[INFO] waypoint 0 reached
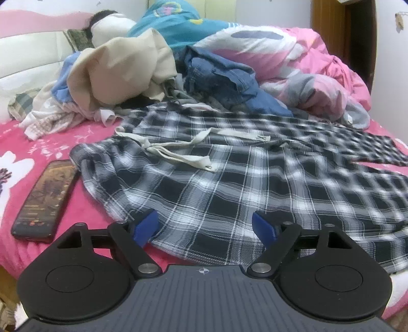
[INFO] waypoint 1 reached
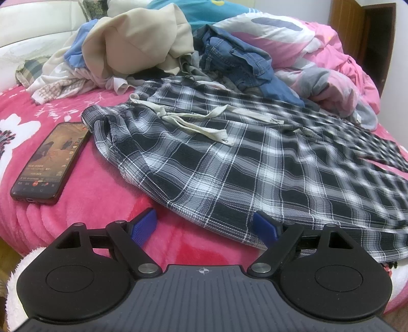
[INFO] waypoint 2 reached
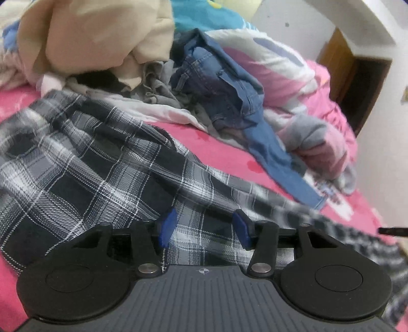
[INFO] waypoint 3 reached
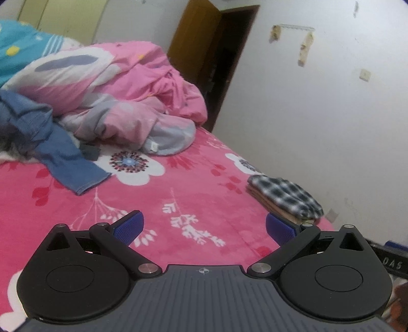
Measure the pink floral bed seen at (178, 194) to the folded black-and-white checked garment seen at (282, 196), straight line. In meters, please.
0.327 metres.

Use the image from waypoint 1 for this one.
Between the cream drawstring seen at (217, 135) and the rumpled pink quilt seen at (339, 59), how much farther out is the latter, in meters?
0.432 metres.

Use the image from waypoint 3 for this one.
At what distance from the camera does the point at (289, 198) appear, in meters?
0.571 metres.

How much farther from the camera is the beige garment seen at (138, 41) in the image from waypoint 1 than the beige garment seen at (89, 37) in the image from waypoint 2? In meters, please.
0.158 metres.

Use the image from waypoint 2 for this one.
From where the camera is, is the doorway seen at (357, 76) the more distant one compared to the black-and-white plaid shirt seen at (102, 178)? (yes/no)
Yes.

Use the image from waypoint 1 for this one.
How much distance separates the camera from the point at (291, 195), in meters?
0.185 metres.

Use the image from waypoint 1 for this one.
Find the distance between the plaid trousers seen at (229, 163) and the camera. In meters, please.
0.207 metres.

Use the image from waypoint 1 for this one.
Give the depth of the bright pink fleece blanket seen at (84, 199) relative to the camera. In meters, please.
0.148 metres.

